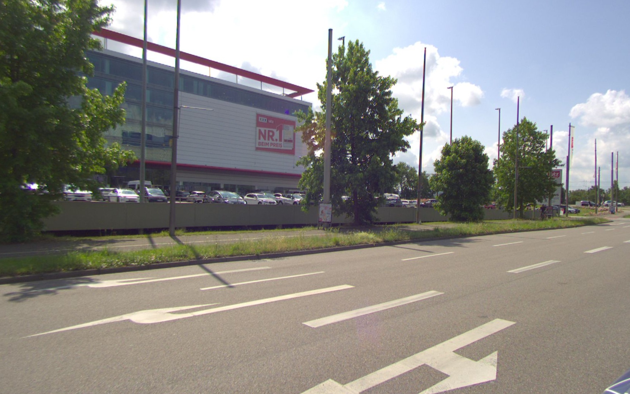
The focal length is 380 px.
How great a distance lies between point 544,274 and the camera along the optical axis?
8.29m

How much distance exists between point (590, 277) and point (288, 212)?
19.3 meters

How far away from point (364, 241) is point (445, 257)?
11.5 feet

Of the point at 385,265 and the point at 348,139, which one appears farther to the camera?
the point at 348,139

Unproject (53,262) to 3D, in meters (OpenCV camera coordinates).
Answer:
(-5.52, 1.33, 7.99)

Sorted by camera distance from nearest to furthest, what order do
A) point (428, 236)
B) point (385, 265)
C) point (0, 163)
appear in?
point (385, 265) → point (0, 163) → point (428, 236)

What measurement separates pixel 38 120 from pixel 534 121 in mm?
42913

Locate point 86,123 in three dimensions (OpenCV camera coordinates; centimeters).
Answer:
(-735, -228, 1224)

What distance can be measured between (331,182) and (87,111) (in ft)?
41.5

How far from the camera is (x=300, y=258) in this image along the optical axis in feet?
35.6

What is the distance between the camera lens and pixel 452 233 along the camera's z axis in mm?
18069

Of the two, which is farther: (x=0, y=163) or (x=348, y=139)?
(x=348, y=139)

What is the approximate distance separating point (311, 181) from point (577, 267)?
13.7m

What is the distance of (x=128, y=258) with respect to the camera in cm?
876

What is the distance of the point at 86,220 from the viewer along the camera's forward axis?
17679 mm

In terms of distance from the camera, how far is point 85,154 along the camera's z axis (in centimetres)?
1347

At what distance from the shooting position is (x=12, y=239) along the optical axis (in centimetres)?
1140

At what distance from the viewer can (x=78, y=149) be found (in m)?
13.6

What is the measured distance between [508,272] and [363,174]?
36.8ft

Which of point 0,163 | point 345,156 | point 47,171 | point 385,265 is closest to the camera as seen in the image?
point 385,265

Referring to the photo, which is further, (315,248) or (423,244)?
(423,244)

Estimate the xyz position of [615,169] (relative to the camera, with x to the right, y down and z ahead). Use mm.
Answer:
(49204, -4283, 62734)

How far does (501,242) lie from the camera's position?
15803mm
